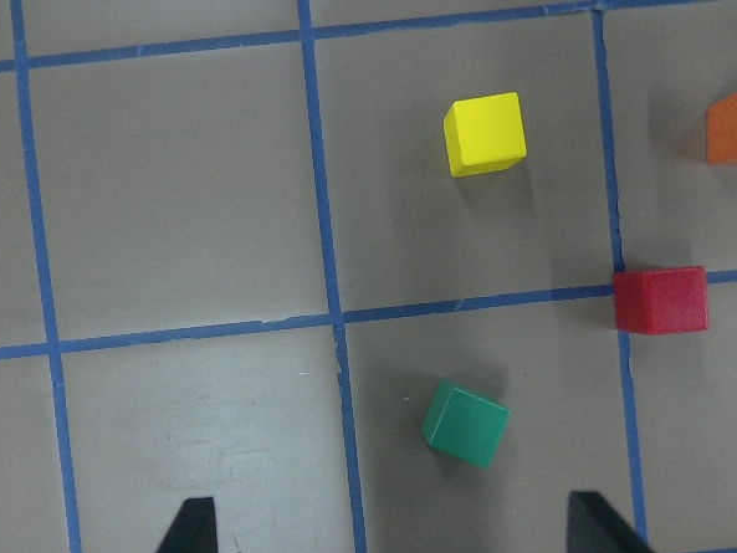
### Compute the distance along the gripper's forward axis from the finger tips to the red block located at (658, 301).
about 284 mm

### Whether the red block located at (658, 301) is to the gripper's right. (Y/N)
Y

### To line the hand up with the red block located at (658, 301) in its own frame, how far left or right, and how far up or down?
right: 225 mm, up: 25 mm

